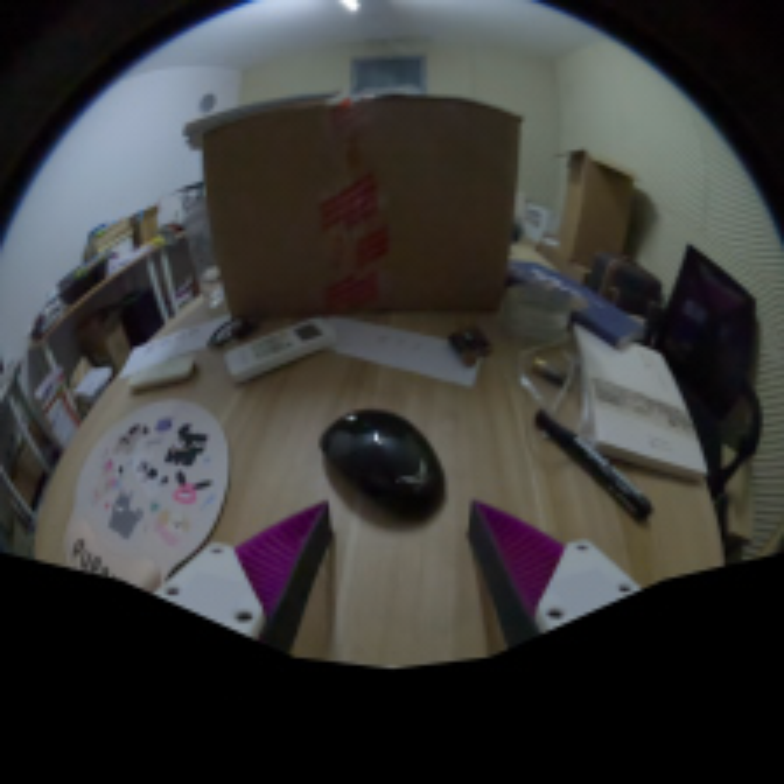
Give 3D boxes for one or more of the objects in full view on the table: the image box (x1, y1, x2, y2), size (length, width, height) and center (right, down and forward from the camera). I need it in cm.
1. black computer mouse: [318, 410, 444, 518]; [9.1, 5.6, 3.2]; [-0.3, 5.1, 21.7] cm

